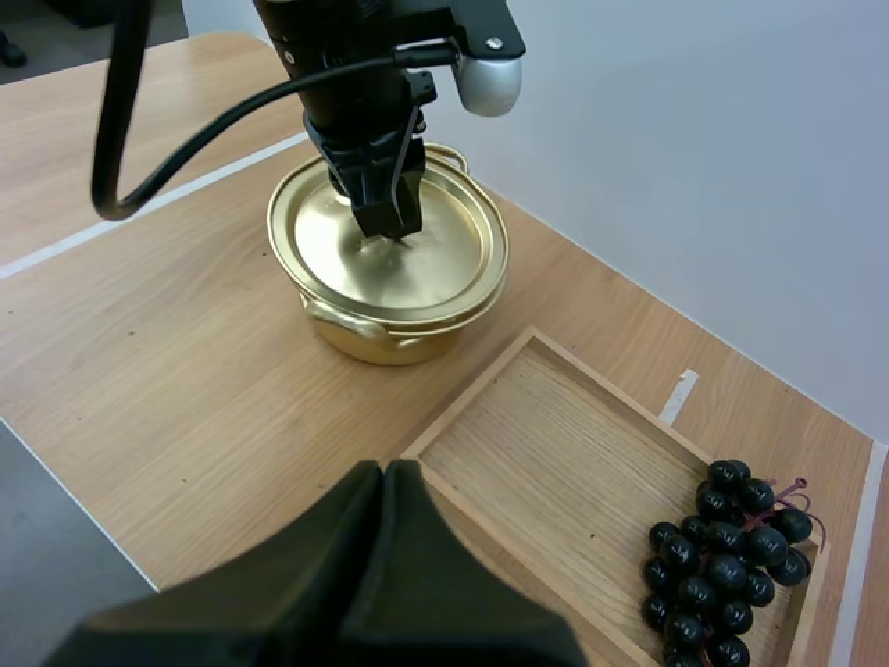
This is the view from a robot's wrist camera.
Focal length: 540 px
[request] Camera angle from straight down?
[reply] roughly 39 deg
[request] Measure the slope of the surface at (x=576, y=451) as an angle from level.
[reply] roughly 1 deg
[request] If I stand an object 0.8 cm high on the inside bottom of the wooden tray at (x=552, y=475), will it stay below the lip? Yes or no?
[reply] yes
